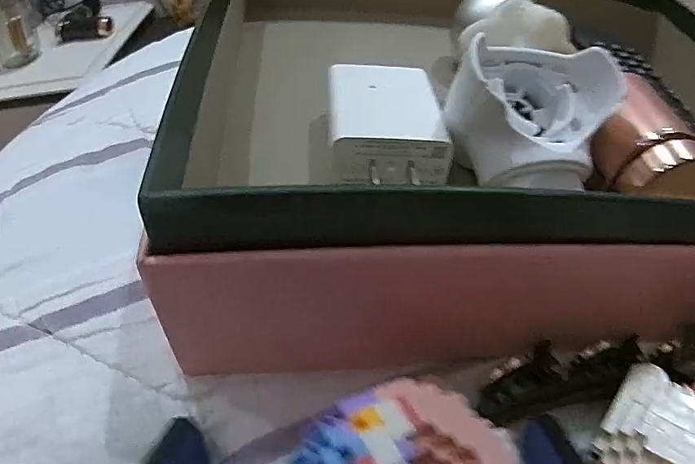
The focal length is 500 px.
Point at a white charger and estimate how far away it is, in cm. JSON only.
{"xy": [384, 123], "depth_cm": 15.3}
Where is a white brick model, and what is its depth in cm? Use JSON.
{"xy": [674, 441], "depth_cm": 9.7}
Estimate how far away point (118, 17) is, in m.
0.86
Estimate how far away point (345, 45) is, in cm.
23.4
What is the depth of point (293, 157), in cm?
17.4
